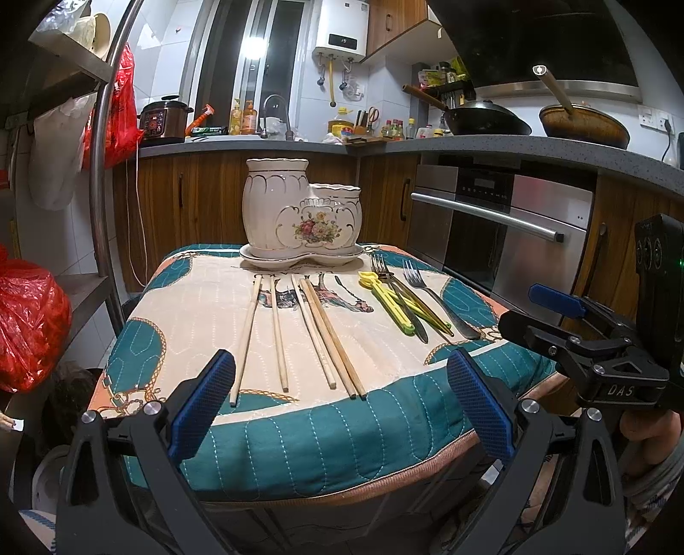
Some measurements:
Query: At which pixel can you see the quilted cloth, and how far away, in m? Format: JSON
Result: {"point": [325, 431], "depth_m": 0.133}
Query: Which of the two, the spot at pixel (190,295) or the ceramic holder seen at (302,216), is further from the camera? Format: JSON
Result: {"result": "ceramic holder seen at (302,216)"}
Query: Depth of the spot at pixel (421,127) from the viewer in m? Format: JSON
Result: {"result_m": 1.458}
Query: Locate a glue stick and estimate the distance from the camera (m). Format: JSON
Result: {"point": null, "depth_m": null}
